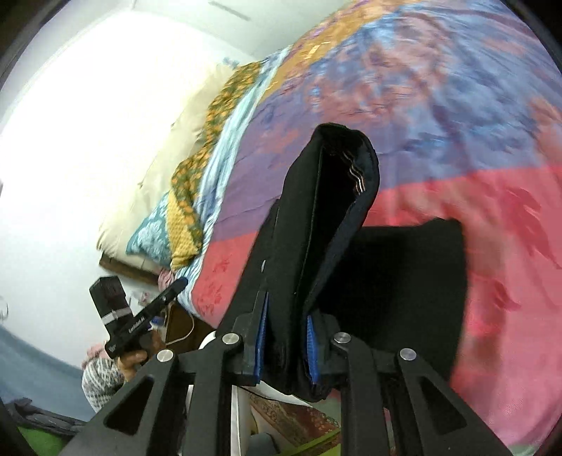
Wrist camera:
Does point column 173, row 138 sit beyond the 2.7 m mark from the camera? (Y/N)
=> N.
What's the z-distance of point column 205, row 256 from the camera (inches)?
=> 27.4 in.
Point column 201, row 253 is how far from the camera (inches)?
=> 29.5 in.
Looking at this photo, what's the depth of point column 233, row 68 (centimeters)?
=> 138.0 cm.
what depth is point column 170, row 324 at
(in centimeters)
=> 89.5 cm.
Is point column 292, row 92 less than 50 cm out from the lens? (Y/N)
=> N.
